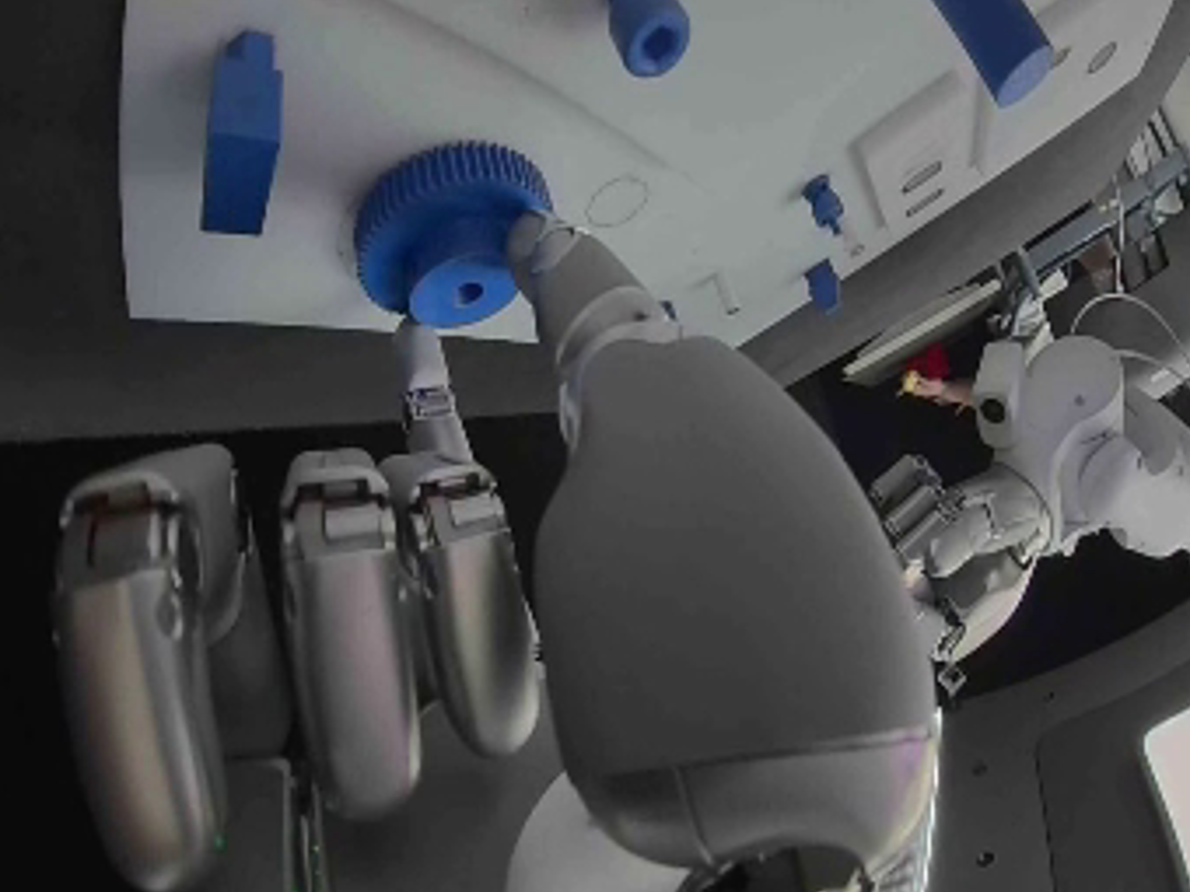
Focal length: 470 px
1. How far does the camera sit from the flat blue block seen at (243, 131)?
6.0 cm.
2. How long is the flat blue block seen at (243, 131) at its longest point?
3.1 cm.
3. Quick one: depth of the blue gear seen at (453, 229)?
11.7 cm.
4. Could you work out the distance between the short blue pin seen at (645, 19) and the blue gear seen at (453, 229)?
6.7 cm.
